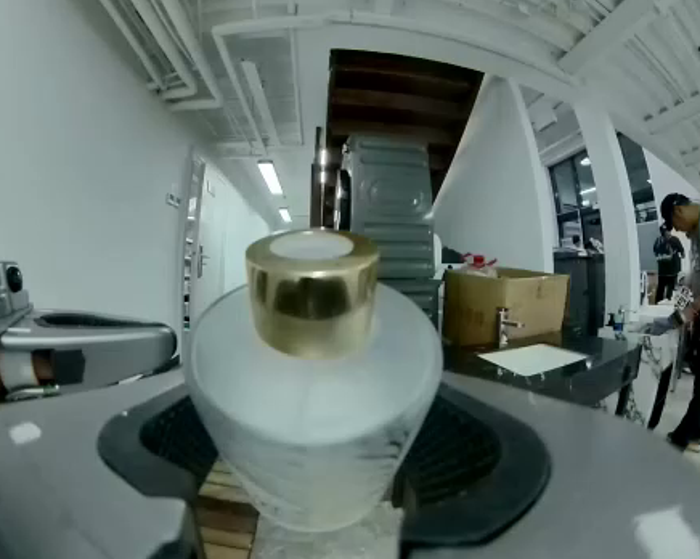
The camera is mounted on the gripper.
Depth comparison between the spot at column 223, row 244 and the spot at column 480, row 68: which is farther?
The more distant is the spot at column 223, row 244.
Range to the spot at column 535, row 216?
It's roughly 1.40 m from the lens.
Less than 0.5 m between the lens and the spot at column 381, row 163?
No.
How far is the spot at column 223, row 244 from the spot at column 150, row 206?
The distance is about 1.52 m.
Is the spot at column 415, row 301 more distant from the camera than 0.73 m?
Yes.
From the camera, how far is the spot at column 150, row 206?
The camera is 1.40 m from the spot at column 150, row 206.
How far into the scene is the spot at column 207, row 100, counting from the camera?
Its depth is about 1.39 m.
